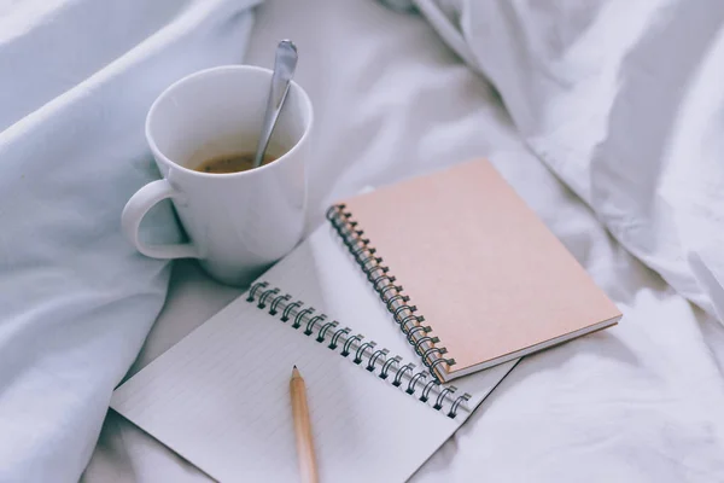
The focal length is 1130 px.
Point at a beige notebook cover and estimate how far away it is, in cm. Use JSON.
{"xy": [468, 269], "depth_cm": 58.9}
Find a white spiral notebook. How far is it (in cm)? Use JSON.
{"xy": [332, 361], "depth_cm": 56.2}
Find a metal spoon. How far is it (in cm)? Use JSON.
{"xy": [276, 93], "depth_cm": 58.3}
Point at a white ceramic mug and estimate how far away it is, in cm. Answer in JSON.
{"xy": [233, 198], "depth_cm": 54.7}
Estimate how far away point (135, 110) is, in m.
0.583
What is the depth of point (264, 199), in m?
0.556
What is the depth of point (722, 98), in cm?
55.5
